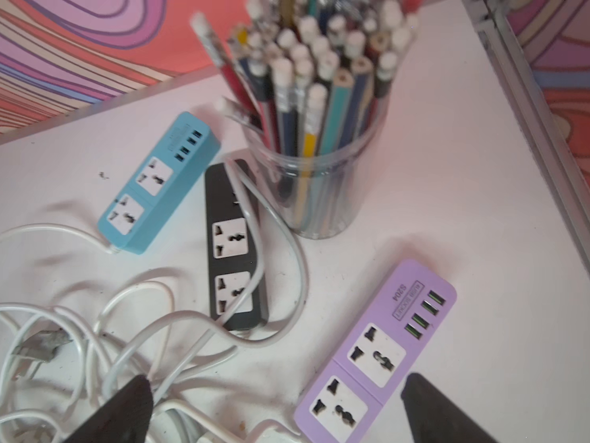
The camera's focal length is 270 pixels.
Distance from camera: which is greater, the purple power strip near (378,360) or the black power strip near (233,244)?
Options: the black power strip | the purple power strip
the black power strip
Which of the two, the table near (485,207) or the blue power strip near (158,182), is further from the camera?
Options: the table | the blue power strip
the blue power strip
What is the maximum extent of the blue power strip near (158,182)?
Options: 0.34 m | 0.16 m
0.16 m
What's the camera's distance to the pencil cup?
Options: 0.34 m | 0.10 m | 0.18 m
0.18 m
